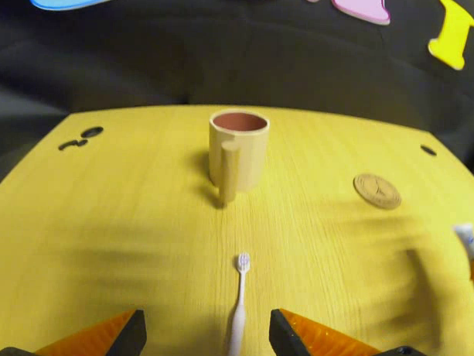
need width of the beige matt plastic cup
[centimeters] A rough figure will do. Return JSON.
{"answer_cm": 7}
whats closer to the camera the beige matt plastic cup or the round tan coaster
Return JSON.
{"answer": "beige matt plastic cup"}
I want to know how far the beige matt plastic cup at (248, 135) is from the round tan coaster at (375, 189). [centimeters] A rough figure will do. Return JSON.
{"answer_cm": 24}
